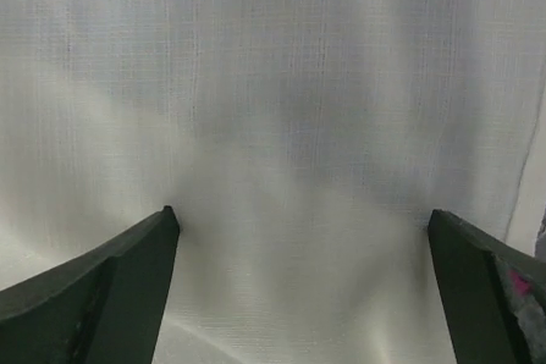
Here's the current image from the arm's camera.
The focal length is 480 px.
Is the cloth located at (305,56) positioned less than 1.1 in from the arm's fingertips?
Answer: no
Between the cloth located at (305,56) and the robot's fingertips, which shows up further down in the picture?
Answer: the robot's fingertips
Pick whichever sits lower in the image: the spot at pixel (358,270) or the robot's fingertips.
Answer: the spot at pixel (358,270)
